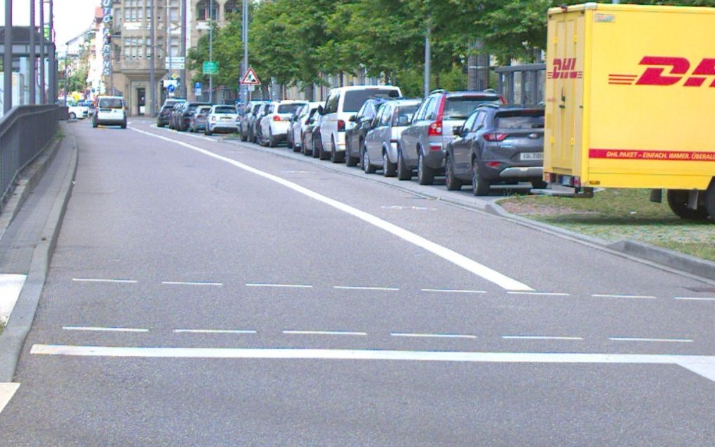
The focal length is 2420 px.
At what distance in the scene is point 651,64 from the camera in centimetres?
3067

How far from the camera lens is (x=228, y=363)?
12341 millimetres

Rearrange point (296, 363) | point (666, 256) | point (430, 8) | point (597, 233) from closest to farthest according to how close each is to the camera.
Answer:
1. point (296, 363)
2. point (666, 256)
3. point (597, 233)
4. point (430, 8)

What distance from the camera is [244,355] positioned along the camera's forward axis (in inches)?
497

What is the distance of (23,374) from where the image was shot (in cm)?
1166

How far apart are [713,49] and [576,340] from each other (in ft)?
57.5

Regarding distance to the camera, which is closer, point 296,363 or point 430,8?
point 296,363

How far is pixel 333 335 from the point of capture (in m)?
13.6

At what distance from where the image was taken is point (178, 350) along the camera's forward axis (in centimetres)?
1277

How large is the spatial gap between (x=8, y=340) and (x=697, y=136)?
19025 millimetres

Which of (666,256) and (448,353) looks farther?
(666,256)

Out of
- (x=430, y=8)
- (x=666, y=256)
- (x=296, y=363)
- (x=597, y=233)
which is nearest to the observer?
(x=296, y=363)

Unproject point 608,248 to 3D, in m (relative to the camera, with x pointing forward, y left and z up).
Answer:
(22.17, -2.30, -0.23)

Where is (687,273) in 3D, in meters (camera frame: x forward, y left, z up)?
(19.72, -2.69, -0.40)

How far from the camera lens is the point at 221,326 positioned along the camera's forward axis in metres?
14.0

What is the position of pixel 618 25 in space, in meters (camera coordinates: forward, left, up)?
(30.58, -3.30, 2.50)

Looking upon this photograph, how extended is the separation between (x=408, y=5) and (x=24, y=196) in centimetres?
4984

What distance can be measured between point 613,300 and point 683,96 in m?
14.6

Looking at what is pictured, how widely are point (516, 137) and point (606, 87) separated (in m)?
8.83

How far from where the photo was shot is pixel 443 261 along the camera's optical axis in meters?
19.8

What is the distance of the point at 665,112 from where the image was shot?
30.7 m

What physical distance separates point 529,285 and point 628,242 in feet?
18.6
